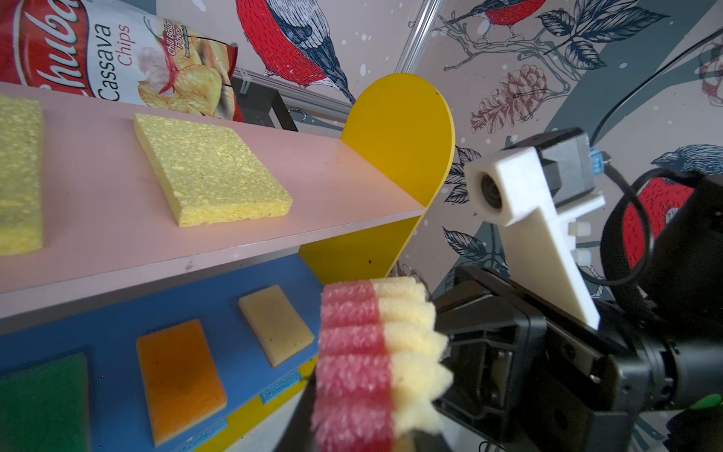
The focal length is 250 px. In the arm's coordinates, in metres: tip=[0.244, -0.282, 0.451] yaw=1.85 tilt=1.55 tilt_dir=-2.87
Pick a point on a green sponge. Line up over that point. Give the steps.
Green sponge: pixel (58, 415)
Spot straight below the gripper: (327, 415)
Offset right in the image ~ -0.190 m
Offset up in the image ~ 0.074 m
Image right, in the arm's axes = (cos(yaw), sin(yaw)) = (cos(1.85), sin(1.85)) = (-0.276, 0.961)
Image up, in the arm's axes = (-sin(yaw), cos(yaw)) = (-0.961, -0.276)
Move = offset right * image right + offset up * image up = -0.190 * (-0.276, 0.961) + 0.074 * (-0.961, -0.276) = (-0.019, -0.203) m
New position = tip + move = (0.244, -0.282) + (-0.019, -0.203) = (0.225, -0.485) m
Length of the move = sqrt((-0.019)**2 + (-0.203)**2) = 0.204 m
Lined up before the move (within 0.02 m)? 0.204 >= 0.02, so no
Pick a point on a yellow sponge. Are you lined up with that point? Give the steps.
Yellow sponge: pixel (217, 184)
Spot straight below the gripper: (327, 415)
Offset right in the image ~ -0.098 m
Offset up in the image ~ 0.107 m
Image right, in the arm's axes = (cos(yaw), sin(yaw)) = (cos(1.85), sin(1.85)) = (-0.276, 0.961)
Image up, in the arm's axes = (-sin(yaw), cos(yaw)) = (-0.961, -0.276)
Move = offset right * image right + offset up * image up = -0.098 * (-0.276, 0.961) + 0.107 * (-0.961, -0.276) = (-0.076, -0.124) m
New position = tip + move = (0.244, -0.282) + (-0.076, -0.124) = (0.168, -0.406) m
Length of the move = sqrt((-0.076)**2 + (-0.124)**2) = 0.145 m
Lined up (within 0.02 m)? 0.145 >= 0.02, so no
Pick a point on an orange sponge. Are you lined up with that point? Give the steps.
Orange sponge: pixel (182, 382)
Spot straight below the gripper: (327, 415)
Offset right in the image ~ -0.107 m
Offset up in the image ~ 0.121 m
Image right, in the arm's axes = (cos(yaw), sin(yaw)) = (cos(1.85), sin(1.85)) = (-0.276, 0.961)
Image up, in the arm's axes = (-sin(yaw), cos(yaw)) = (-0.961, -0.276)
Move = offset right * image right + offset up * image up = -0.107 * (-0.276, 0.961) + 0.121 * (-0.961, -0.276) = (-0.087, -0.136) m
New position = tip + move = (0.244, -0.282) + (-0.087, -0.136) = (0.157, -0.418) m
Length of the move = sqrt((-0.087)**2 + (-0.136)**2) = 0.161 m
Lined up (within 0.02 m)? 0.161 >= 0.02, so no
